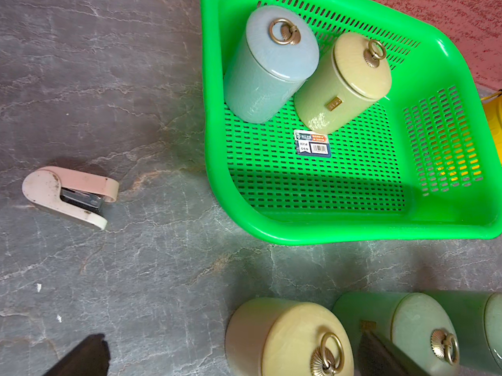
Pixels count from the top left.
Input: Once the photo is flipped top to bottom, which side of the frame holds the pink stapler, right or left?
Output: left
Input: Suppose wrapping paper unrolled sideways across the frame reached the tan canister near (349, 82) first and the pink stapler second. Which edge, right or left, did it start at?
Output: right
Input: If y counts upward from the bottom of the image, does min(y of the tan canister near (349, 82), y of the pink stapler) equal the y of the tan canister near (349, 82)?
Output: no
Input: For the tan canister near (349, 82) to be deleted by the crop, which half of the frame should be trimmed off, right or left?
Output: right
